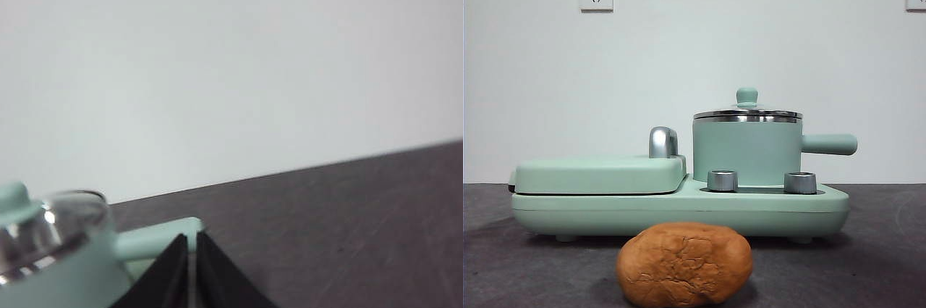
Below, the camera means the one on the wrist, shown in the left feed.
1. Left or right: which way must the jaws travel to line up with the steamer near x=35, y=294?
Left.
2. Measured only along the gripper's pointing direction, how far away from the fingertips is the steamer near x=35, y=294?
0.141 m.
